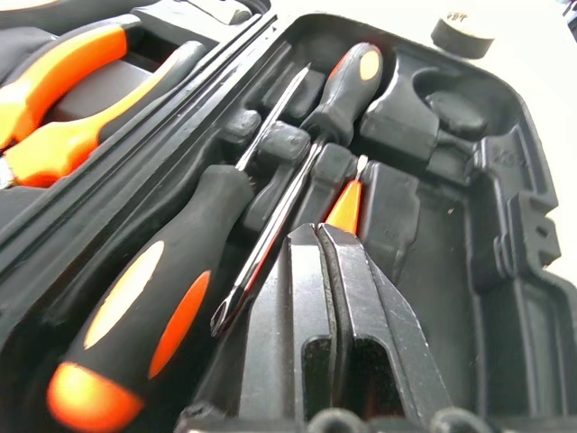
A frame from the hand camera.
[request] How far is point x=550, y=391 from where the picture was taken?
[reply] 9 cm, roughly.
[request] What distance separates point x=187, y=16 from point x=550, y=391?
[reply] roughly 21 cm
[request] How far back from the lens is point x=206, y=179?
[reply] I'd estimate 12 cm.
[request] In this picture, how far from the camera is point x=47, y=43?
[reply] 14 cm, roughly.
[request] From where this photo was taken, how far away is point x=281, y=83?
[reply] I'd estimate 18 cm.
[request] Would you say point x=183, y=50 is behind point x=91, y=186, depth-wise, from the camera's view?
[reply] Yes.
